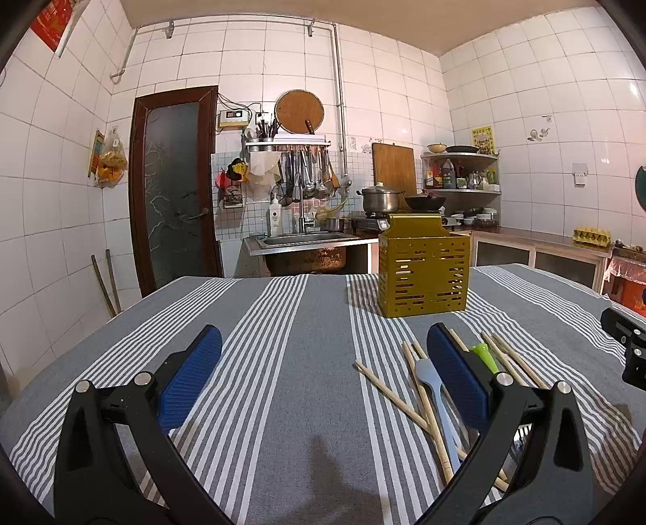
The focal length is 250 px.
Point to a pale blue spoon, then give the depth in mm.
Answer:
(434, 387), 204 mm

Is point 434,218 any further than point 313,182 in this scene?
No

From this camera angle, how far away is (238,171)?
1.34 metres

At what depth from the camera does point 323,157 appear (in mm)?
1667

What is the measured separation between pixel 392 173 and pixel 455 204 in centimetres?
78.6

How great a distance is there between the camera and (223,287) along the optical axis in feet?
1.79

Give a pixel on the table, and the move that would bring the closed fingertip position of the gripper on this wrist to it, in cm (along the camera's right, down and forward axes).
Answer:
(282, 363), offset (-4.8, 9.2, 14.6)

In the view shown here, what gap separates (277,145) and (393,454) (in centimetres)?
168.2

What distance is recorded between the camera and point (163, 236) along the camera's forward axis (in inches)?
56.90

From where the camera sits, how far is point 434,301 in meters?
0.38

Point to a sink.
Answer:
[306,240]

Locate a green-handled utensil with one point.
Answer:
(484, 355)

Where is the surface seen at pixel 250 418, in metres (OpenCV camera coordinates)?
(-0.065, 0.147, 0.187)

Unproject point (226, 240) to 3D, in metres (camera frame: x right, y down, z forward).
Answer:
(-0.645, -0.113, 1.587)

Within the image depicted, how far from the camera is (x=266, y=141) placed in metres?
1.47

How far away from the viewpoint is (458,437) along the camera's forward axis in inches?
5.66

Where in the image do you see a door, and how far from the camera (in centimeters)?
(174, 189), 141.5 centimeters

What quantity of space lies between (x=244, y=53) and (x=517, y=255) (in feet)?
7.87

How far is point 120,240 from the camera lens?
1.31 metres

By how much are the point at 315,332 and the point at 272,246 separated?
862 millimetres

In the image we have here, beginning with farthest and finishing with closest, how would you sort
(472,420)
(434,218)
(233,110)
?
(233,110)
(434,218)
(472,420)

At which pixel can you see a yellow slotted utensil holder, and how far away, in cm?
(424,275), 37.2 cm

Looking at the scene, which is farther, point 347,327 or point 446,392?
point 347,327
